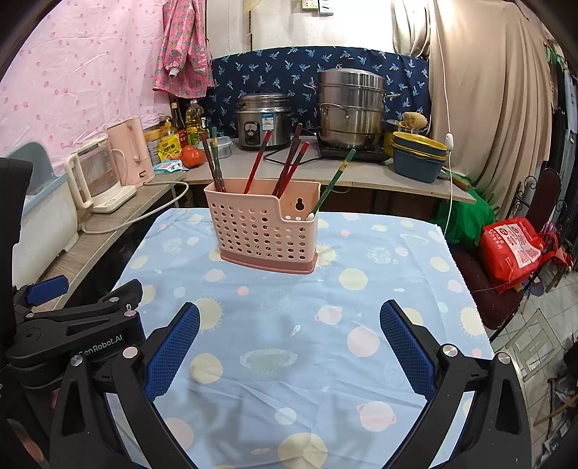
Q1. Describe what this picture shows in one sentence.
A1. Black gripper fingers reach over a cloth-covered table holding a pink basket of long sticks, with metal pots and other kitchen things on a counter behind it.

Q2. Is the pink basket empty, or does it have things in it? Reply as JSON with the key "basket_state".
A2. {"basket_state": "has things in it"}

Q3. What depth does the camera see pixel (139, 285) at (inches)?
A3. From where the picture was taken, pixel (139, 285) is about 5.7 in away.

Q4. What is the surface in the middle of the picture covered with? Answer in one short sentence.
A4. It is covered with a light blue cloth printed with pale round shapes.

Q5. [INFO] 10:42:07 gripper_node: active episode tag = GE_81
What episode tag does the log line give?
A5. GE_81

